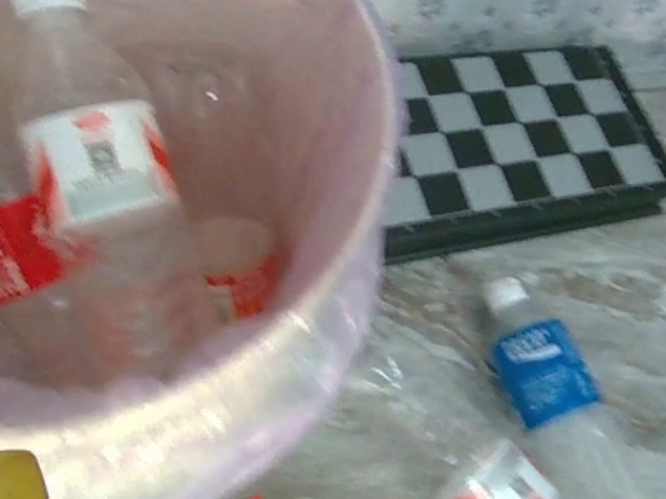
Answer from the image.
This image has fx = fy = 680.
Comparing the point at [54, 420] with the point at [414, 468], the object at greater depth is the point at [414, 468].
Comparing the point at [94, 66] with the point at [338, 442], the object at greater depth is the point at [338, 442].
Comparing the point at [471, 446] with the point at [160, 442], the object at greater depth is the point at [471, 446].
The distance between the lens and the point at [348, 231] is 240 mm.
